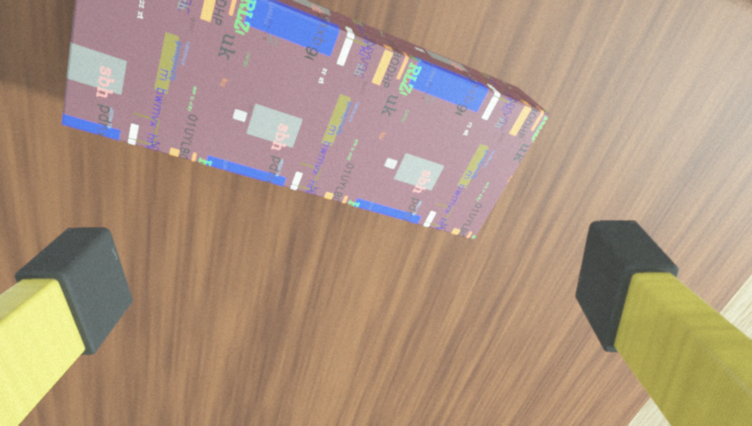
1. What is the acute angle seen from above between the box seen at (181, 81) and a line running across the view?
about 23°
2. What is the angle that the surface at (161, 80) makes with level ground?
about 0°
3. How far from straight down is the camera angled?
about 34°
